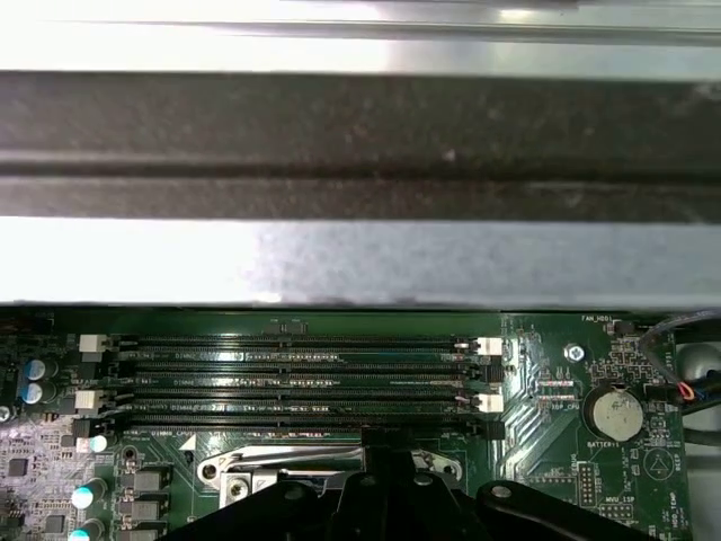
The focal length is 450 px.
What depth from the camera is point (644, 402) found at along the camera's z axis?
0.180 m

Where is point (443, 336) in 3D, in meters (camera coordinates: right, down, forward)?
(0.033, 0.024, 0.180)

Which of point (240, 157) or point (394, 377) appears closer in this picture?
point (240, 157)

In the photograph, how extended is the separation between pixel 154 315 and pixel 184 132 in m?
0.165

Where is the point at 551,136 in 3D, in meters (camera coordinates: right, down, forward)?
(0.015, -0.011, 0.035)

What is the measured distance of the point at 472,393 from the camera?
0.170m

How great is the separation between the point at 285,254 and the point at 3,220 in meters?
0.022

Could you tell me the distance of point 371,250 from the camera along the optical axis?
0.035 meters

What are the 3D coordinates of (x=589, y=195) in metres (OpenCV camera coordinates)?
(0.019, -0.007, 0.036)

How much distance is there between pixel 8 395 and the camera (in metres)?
0.176

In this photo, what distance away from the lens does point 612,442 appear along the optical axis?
0.178 metres

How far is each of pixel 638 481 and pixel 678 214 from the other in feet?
0.608

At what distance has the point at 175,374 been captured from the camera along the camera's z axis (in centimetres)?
17.7

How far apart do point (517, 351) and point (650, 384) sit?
56 mm

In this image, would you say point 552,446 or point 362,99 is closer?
point 362,99

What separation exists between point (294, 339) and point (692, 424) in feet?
0.581

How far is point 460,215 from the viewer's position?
1.40 inches

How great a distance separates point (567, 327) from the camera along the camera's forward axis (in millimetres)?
184

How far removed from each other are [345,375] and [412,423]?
1.28 inches

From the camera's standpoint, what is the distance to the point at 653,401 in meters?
0.180
